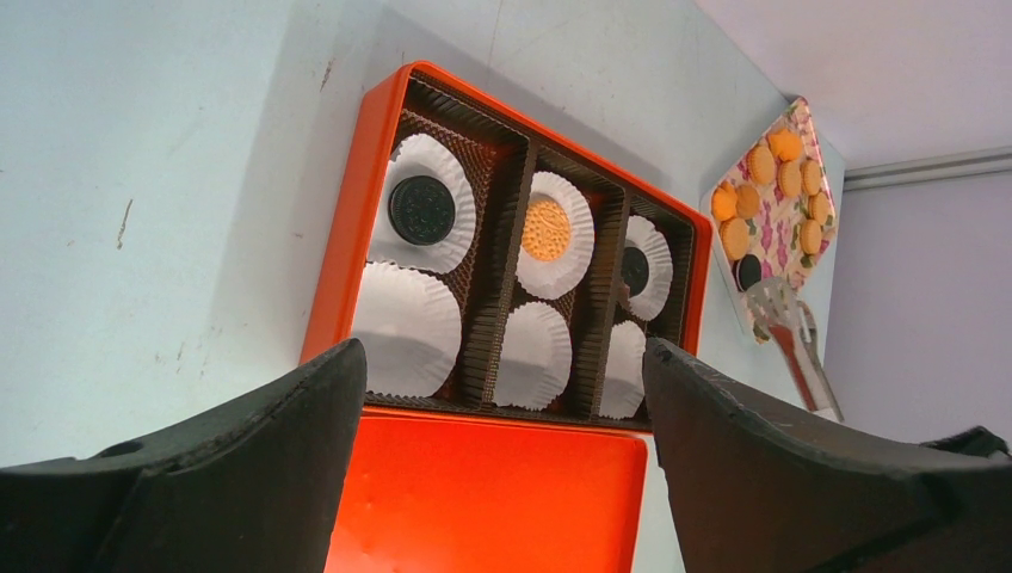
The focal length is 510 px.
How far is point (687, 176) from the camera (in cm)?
54.6
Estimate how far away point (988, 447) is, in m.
0.360
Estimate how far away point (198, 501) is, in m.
0.069
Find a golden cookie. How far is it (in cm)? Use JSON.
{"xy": [545, 223], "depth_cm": 40.2}
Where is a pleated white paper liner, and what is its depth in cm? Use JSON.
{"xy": [423, 158], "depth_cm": 34.2}
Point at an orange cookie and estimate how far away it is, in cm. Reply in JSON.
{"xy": [732, 229], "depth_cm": 57.7}
